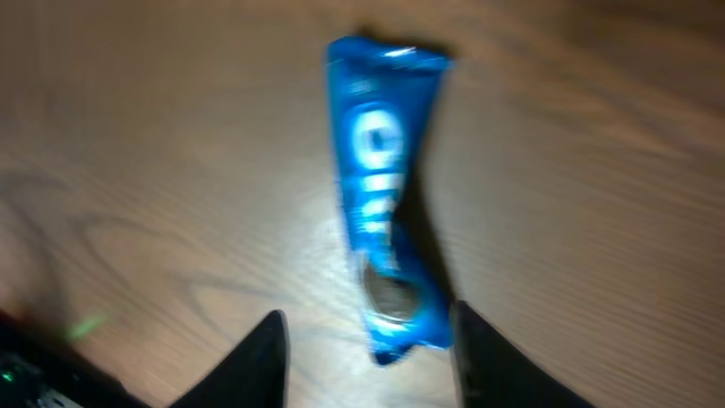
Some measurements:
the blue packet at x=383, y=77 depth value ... 186 mm.
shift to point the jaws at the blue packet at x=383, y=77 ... Right 12 mm, up 51 mm.
